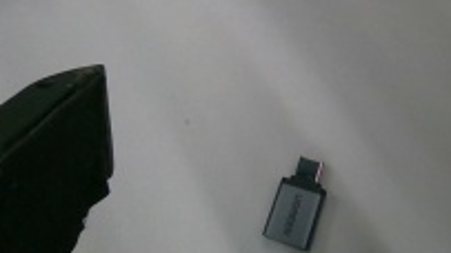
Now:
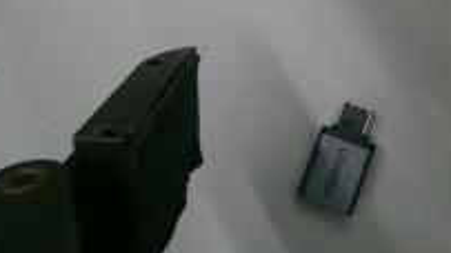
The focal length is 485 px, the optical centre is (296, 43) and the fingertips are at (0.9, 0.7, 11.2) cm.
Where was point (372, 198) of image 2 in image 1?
[327, 237]
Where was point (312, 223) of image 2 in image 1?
out of view
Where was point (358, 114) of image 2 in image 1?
[311, 165]
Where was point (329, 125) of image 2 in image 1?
[288, 176]
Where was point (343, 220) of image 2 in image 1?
out of view
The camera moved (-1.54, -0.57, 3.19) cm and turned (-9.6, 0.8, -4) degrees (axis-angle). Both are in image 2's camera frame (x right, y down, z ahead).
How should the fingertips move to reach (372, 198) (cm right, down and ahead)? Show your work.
Same point in image 1: (327, 237)
Lens distortion: small
Without the rotation = (327, 237) rotated by (9.6, -0.8, 4) degrees = (309, 149)
Shift in x = 309 - 372 = -63 px
Pixels from centre = 309 - 296 = 13 px
Depth = (focal length * move right - pixels from centre * move ahead) / shift = (485 * (-1.54) - 13 * 3.19) / (-63) = (-746.9 - 41.47) / (-63) = -788.37 / (-63) = 12.5 cm
Right of the camera = (x - centre x) * depth / focal length = (372 - 296) * 12.5 / 485 = 2.0 cm
Down from the camera = (y - centre y) * depth / focal length = (198 - 43) * 12.5 / 485 = 4.0 cm
Offset = (right, down, depth) - fingertips = (2.0, 4.0, 12.5) - (0.9, 0.7, 11.2) = (1.1, 3.3, 1.3) cm
Between the fingers? no
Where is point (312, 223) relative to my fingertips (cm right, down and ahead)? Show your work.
Same point in image 1: out of view, so can't triangulate
Estimated depth: about 12.1 cm
Right of the camera = (x - centre x) * depth / focal length = (312 - 296) * 12.1 / 485 = 0.4 cm
Down from the camera = (y - centre y) * depth / focal length = (223 - 43) * 12.1 / 485 = 4.5 cm
Offset = (right, down, depth) - fingertips = (0.4, 4.5, 12.1) - (0.9, 0.7, 11.2) = (-0.5, 3.8, 0.9) cm
Between the fingers? no
